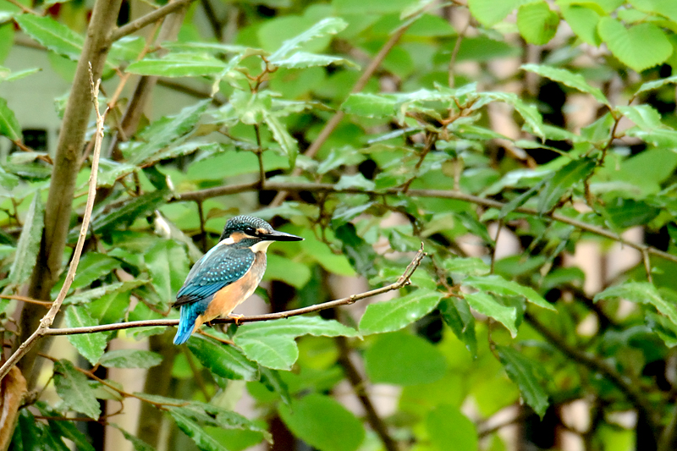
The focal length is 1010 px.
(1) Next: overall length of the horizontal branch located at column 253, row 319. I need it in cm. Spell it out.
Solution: Thirty centimetres
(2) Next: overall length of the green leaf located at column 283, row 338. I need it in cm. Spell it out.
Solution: Twelve centimetres
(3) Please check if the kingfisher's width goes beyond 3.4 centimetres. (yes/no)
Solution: Yes
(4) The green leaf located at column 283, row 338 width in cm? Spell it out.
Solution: Five centimetres
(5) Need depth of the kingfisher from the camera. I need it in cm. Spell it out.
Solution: Ninety-six centimetres
